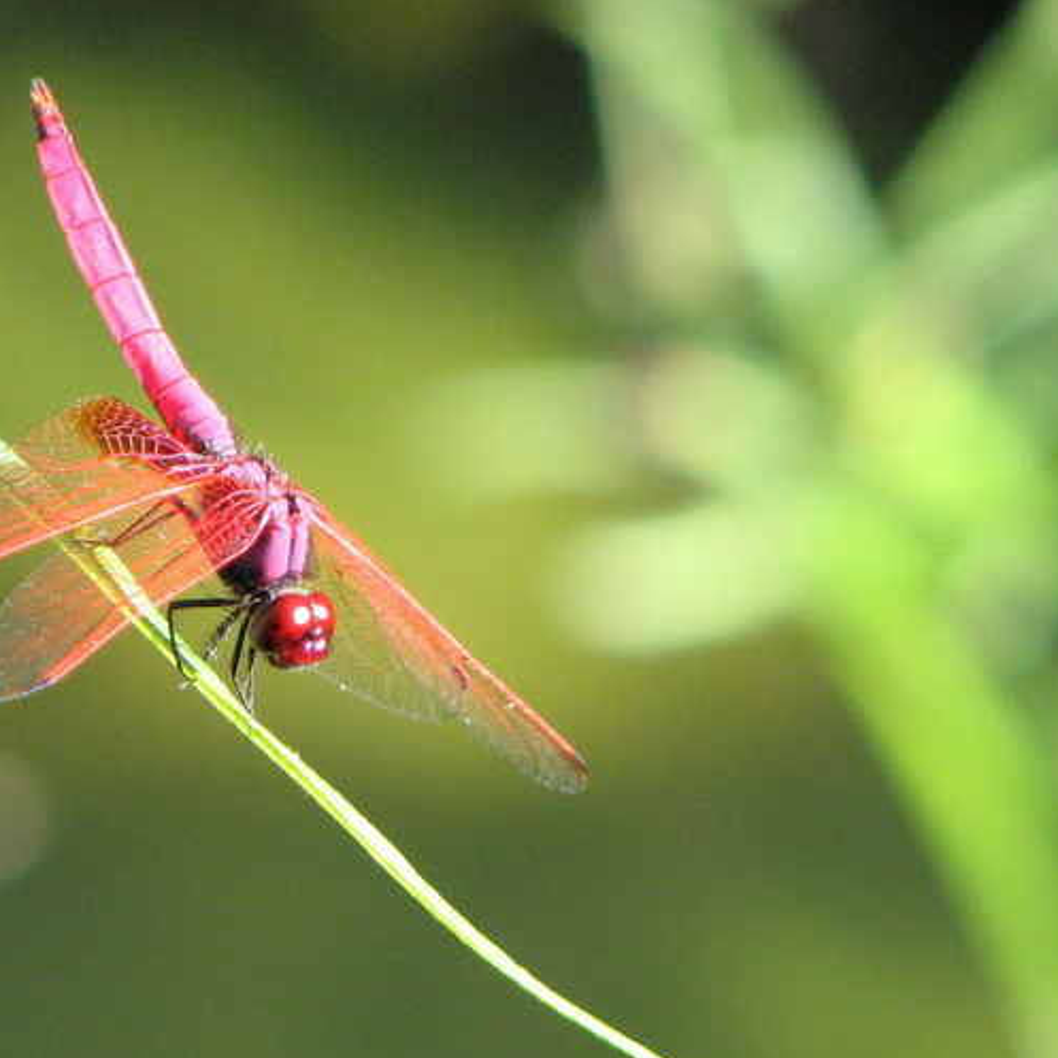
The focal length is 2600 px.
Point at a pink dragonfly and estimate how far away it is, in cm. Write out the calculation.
Position in the image: (190, 531)
Opposite edges: (39, 426), (582, 786)
Span in pixels = sqrt((582 - 39)^2 + (786 - 426)^2) = 651 px
Actual span ≈ 4.1 cm
Distance from the camera = focal length * actual span / span in pixels = 2600 * 4.1 / 651 = 16.4 cm
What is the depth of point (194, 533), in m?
0.16
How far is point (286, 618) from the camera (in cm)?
16.1
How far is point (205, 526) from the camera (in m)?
0.16
